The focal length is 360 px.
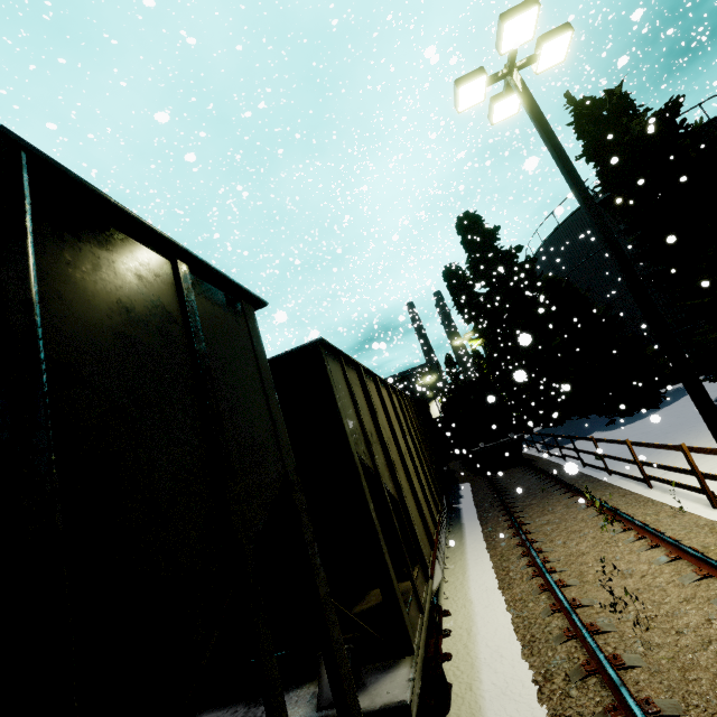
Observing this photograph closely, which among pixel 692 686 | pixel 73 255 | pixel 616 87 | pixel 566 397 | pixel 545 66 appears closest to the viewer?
pixel 73 255

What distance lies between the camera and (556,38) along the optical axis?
7.32 metres

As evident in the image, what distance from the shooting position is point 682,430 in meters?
12.7

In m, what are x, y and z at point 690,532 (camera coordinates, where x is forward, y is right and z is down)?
(6.49, 6.01, 3.15)

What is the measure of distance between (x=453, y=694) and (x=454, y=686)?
0.14 metres

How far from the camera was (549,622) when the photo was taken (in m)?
5.30

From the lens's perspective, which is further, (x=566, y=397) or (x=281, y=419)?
(x=566, y=397)

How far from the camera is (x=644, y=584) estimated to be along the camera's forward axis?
5438 mm

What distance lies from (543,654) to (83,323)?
633cm

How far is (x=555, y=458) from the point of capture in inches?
733

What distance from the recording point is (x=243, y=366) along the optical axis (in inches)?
81.4

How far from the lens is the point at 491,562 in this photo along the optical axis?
8273 mm

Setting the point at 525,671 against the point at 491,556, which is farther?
the point at 491,556

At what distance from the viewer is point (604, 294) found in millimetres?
22469

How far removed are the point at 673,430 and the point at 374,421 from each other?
14.2 m

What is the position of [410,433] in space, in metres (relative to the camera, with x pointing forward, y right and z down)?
(8.06, 1.17, 1.68)

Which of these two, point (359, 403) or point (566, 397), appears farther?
point (566, 397)

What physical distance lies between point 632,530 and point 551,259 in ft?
75.3

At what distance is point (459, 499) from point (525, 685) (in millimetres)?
12146

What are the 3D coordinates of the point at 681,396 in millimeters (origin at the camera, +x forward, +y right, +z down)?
(16672, 15031, 1745)

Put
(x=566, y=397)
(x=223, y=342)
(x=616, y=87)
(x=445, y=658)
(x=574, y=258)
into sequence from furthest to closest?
(x=574, y=258)
(x=566, y=397)
(x=616, y=87)
(x=445, y=658)
(x=223, y=342)

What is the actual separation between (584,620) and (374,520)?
4167mm

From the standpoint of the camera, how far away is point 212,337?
1.87 metres
